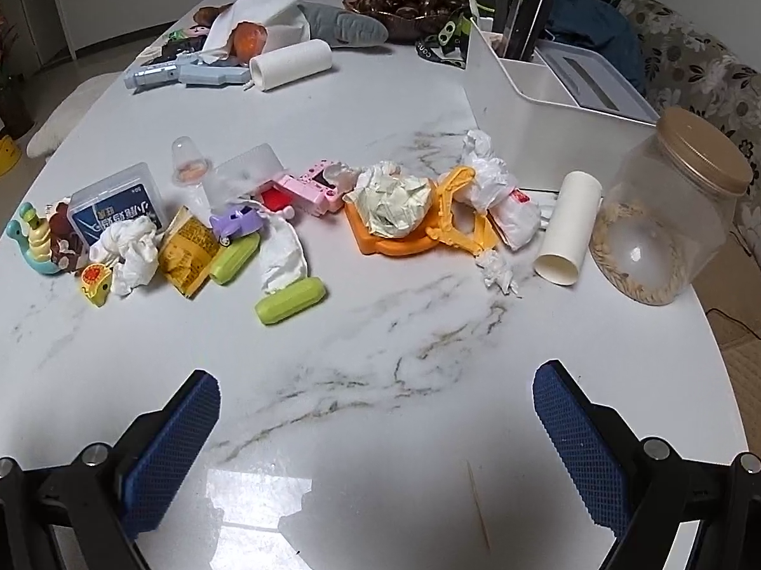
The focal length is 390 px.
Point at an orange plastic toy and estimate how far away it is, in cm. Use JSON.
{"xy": [419, 237], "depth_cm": 30.1}
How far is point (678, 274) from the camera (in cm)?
26.3
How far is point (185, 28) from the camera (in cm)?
67.8
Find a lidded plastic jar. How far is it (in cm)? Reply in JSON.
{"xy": [666, 223], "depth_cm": 24.2}
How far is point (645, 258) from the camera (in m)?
0.28
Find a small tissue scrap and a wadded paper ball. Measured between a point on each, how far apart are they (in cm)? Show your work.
Small tissue scrap: at (500, 270), depth ~ 29.0 cm
Wadded paper ball: at (392, 200), depth ~ 27.6 cm
Gap across the image ~ 9.8 cm
Depth gap = 29.0 - 27.6 = 1.4 cm
Total distance = sqrt(gap across the image**2 + depth gap**2) = sqrt(9.8**2 + 1.4**2) = 9.9 cm
